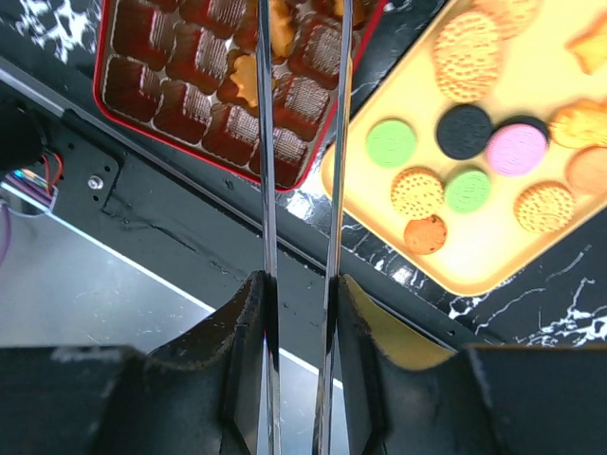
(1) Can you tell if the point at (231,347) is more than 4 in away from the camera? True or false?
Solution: False.
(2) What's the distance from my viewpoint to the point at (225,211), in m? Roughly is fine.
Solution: 0.39 m.
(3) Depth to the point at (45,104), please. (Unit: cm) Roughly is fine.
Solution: 36 cm.
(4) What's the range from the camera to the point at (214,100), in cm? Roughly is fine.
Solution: 29 cm.
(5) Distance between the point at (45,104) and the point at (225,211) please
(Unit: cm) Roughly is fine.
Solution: 20 cm.
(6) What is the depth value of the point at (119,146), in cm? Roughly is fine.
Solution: 37 cm.
